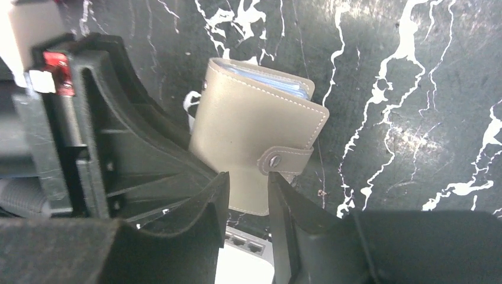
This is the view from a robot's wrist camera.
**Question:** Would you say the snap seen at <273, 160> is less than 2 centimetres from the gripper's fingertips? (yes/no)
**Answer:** no

